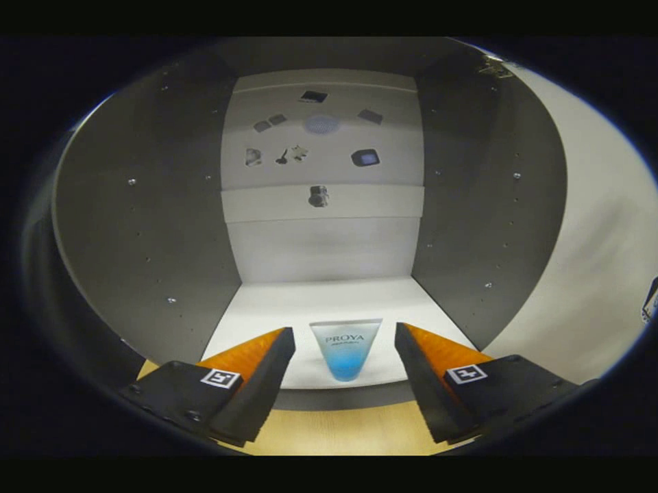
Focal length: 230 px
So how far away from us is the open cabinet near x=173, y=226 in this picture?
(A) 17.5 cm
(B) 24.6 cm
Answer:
B
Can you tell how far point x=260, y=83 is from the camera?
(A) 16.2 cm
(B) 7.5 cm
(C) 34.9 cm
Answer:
C
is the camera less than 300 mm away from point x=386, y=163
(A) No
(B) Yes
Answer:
A
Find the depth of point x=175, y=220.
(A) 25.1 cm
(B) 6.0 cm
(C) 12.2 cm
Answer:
A
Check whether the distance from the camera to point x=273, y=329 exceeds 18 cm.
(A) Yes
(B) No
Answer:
A
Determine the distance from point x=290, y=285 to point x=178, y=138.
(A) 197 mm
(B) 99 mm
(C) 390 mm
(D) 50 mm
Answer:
C
